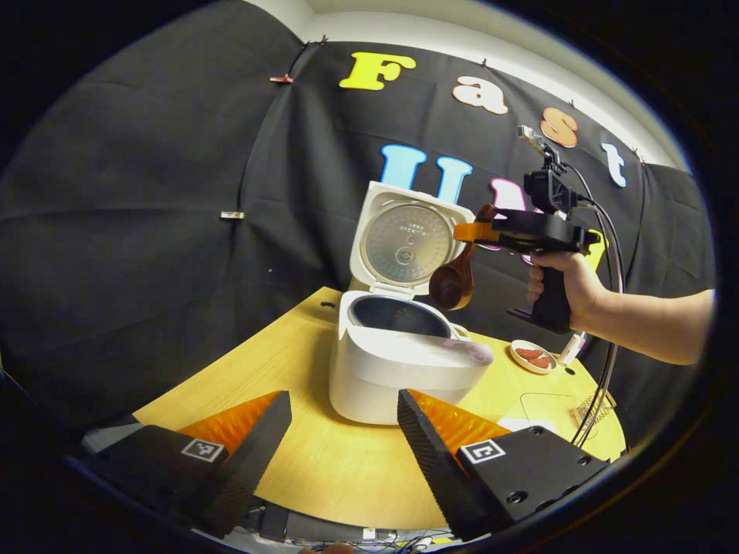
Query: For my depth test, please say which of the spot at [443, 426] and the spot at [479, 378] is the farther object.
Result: The spot at [479, 378]
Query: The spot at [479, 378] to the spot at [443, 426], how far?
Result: 272 mm
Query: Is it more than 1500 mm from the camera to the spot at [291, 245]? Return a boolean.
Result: False
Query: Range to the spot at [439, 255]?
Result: 542 mm
